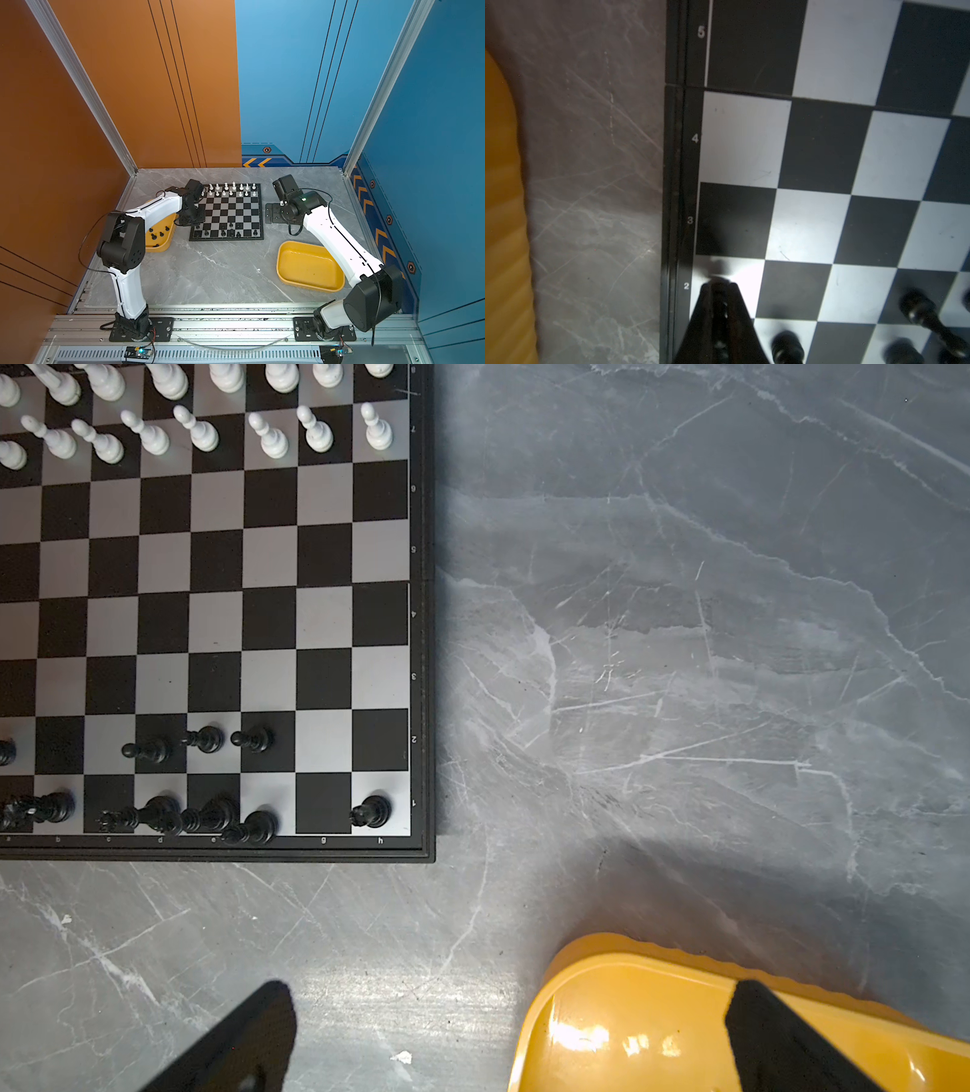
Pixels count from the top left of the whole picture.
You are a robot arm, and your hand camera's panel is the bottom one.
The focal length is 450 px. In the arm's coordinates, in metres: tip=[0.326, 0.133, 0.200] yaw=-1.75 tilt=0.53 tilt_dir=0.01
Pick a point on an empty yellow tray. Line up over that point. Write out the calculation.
Empty yellow tray: at (672, 1087)
Where the gripper would land: (538, 849)
Gap right in the image ≈ 0.078 m
Gap up in the image ≈ -0.129 m
Image right, in the arm's axes = (cos(yaw), sin(yaw)) = (cos(-1.75), sin(-1.75)) = (-0.178, -0.984)
Image up, in the arm's axes = (-sin(yaw), cos(yaw)) = (0.984, -0.178)
Move = gap right × image right + gap up × image up = 0.078 × (-0.178, -0.984) + (-0.129) × (0.984, -0.178) = (-0.141, -0.054) m
Goal = tip + move = (0.326, 0.133) + (-0.141, -0.054) = (0.185, 0.079) m
Length of the move = √((-0.141)² + (-0.054)²) = 0.151 m
Lined up to begin with (within 0.02 m)? 0.151 ≥ 0.02, so no
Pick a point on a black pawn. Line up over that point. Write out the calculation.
Black pawn: at (3, 751)
Where the gripper would land: (538, 849)
Gap right in the image ≈ -0.344 m
Gap up in the image ≈ 0.061 m
Image right, in the arm's axes = (cos(yaw), sin(yaw)) = (cos(-1.75), sin(-1.75)) = (-0.178, -0.984)
Image up, in the arm's axes = (-sin(yaw), cos(yaw)) = (0.984, -0.178)
Move = gap right × image right + gap up × image up = -0.344 × (-0.178, -0.984) + 0.061 × (0.984, -0.178) = (0.121, 0.328) m
Goal = tip + move = (0.326, 0.133) + (0.121, 0.328) = (0.447, 0.461) m
Length of the move = √(0.121² + 0.328²) = 0.350 m
Lined up to begin with (within 0.02 m)? 0.350 ≥ 0.02, so no
